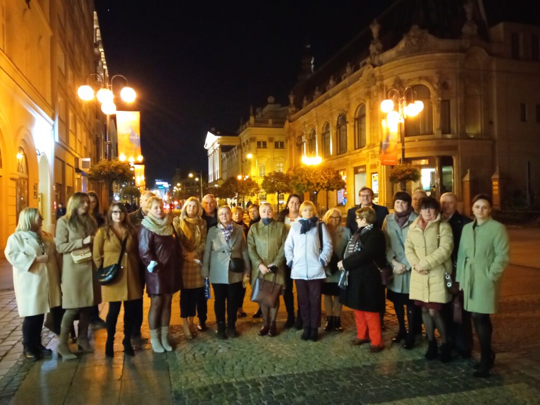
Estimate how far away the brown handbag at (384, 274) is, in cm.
480.0
